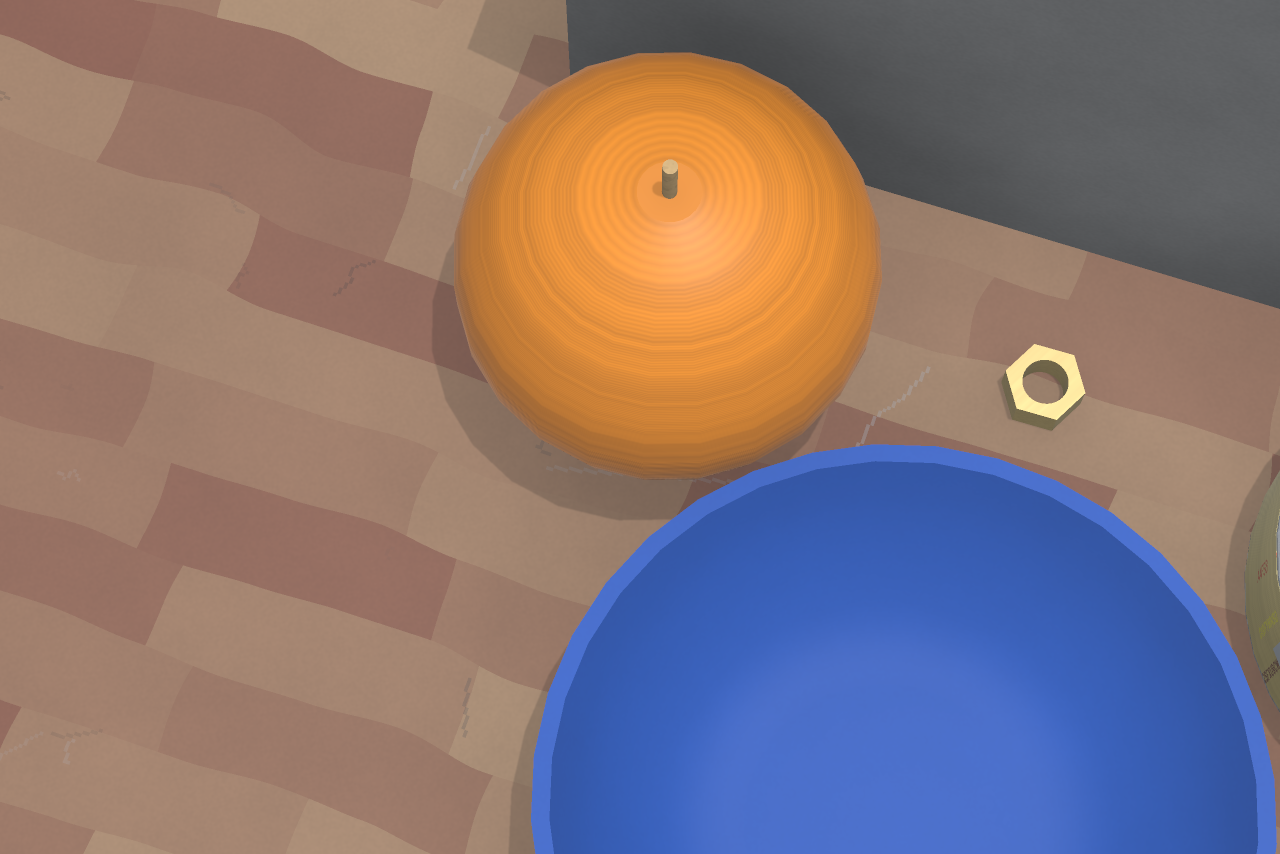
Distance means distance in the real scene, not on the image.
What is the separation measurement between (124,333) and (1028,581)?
170 millimetres

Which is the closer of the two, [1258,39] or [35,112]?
[1258,39]

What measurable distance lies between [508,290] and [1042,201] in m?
0.107

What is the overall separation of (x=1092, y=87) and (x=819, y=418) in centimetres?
8.5

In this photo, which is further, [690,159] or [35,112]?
[35,112]

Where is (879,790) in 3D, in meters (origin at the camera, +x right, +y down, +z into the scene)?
(0.041, 0.063, 0.484)

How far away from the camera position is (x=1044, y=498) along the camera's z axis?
0.472m

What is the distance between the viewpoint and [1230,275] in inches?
20.00

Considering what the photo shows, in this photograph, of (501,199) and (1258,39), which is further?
(501,199)

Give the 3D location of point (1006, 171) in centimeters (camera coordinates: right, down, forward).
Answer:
(6.5, -4.5, 49.7)

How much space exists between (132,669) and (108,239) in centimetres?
8.2

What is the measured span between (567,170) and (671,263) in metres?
0.024

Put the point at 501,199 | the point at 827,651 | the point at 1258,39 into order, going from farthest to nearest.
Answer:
the point at 827,651
the point at 501,199
the point at 1258,39

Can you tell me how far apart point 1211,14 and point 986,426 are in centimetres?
10.9

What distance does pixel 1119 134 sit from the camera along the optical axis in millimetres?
469

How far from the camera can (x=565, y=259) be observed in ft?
1.476

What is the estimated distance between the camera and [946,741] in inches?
19.14

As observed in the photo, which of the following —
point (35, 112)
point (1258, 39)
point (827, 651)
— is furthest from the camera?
point (35, 112)

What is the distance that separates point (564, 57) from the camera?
20.87 inches

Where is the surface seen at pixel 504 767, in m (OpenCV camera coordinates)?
(-0.024, 0.059, 0.489)

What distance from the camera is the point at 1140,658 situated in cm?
47.6

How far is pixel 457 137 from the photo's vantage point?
525mm

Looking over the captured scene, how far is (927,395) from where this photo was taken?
1.672ft
